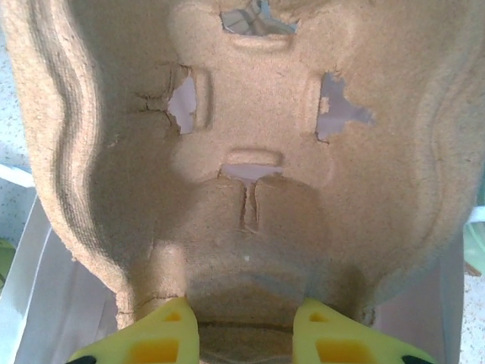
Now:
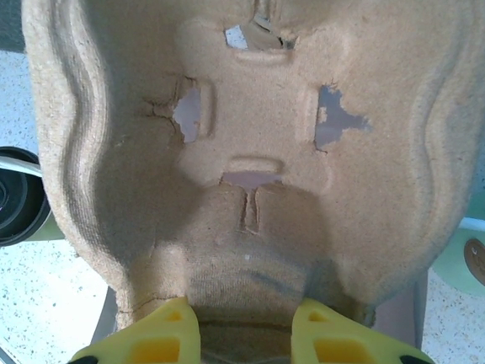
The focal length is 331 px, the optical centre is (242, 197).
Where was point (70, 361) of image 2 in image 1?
on the gripper
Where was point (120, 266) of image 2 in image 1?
moved
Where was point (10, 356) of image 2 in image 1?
out of view
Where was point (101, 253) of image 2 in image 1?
moved
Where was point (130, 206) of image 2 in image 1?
moved
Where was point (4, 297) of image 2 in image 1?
out of view
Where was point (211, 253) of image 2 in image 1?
moved
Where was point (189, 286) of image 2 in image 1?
moved
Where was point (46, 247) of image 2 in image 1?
out of view
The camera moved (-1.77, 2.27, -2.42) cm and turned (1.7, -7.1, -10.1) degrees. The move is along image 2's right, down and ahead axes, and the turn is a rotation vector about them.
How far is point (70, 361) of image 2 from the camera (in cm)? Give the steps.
Match in image 1: it moves with the camera, so can't triangulate
Estimated depth: about 6.2 cm
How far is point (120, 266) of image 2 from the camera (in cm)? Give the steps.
Match in image 1: it moved, so can't triangulate
Estimated depth: about 8.7 cm
